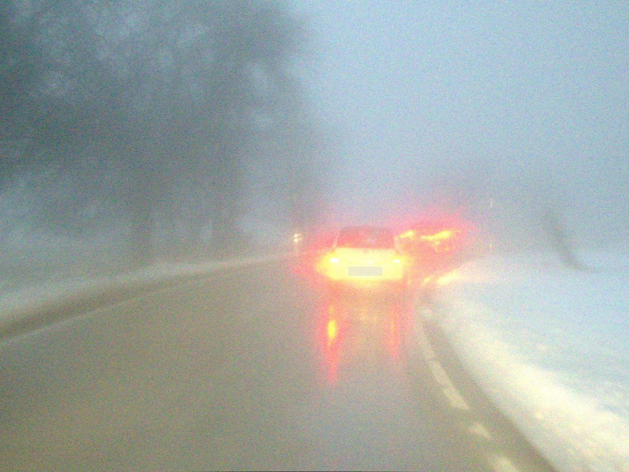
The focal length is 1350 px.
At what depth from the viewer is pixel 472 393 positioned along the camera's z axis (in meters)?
12.0

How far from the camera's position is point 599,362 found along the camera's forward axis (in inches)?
554

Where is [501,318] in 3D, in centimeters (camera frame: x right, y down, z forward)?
(261, 114, 1883)

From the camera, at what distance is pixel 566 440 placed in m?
9.54

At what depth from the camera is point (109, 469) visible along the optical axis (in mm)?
8024

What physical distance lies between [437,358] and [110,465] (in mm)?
7113

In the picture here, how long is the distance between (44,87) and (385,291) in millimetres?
7930

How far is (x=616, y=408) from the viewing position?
1024 centimetres

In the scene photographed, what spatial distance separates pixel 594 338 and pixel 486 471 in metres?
9.41

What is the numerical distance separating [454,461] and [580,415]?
7.47 feet

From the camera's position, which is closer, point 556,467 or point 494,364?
point 556,467

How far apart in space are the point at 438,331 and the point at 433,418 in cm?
784

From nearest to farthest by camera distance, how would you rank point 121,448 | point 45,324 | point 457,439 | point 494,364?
point 121,448 → point 457,439 → point 494,364 → point 45,324

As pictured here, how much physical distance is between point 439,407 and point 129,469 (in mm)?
3607

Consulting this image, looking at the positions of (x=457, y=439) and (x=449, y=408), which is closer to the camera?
(x=457, y=439)

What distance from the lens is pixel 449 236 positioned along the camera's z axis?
49.1 m

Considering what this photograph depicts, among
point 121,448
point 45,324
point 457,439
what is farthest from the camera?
point 45,324

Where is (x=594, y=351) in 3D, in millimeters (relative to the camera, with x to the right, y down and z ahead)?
(3173, 1301, 15300)

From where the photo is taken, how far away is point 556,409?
35.6ft

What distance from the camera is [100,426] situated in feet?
31.5

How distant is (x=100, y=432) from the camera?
930 centimetres

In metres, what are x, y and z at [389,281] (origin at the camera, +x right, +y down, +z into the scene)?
(1.45, 0.88, 26.10)

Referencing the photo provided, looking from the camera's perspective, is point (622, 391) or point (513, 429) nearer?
point (513, 429)
